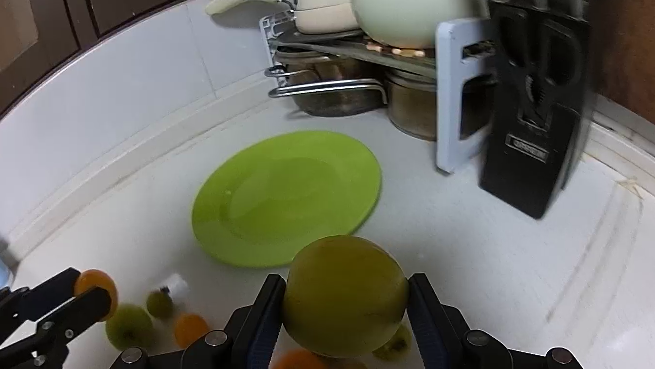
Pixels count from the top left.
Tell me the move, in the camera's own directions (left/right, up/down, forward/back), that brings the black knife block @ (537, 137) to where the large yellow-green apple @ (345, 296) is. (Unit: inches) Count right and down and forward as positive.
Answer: -6.7, 3.4, -5.1
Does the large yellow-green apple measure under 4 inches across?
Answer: yep
